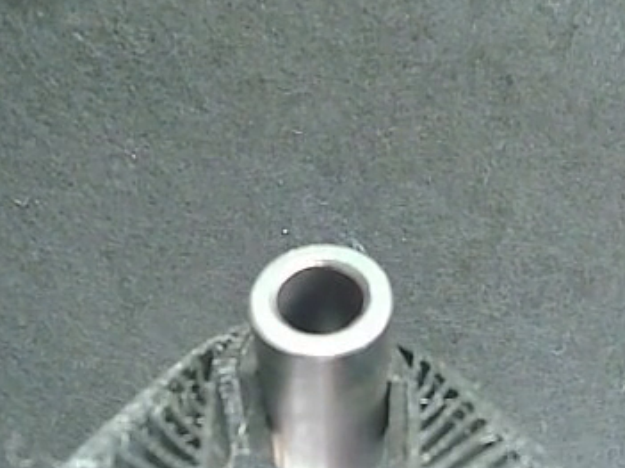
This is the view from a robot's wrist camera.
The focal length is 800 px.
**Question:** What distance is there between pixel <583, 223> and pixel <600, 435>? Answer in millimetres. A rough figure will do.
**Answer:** 62 mm

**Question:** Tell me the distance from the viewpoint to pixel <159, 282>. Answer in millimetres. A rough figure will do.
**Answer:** 221 mm

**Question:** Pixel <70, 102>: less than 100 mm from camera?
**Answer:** no

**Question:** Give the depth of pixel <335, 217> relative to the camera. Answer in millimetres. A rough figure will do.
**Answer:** 221 mm

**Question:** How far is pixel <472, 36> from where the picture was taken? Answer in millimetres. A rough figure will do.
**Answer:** 220 mm

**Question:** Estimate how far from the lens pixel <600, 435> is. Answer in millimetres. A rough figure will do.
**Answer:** 227 mm

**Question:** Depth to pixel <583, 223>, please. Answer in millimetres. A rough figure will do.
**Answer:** 224 mm

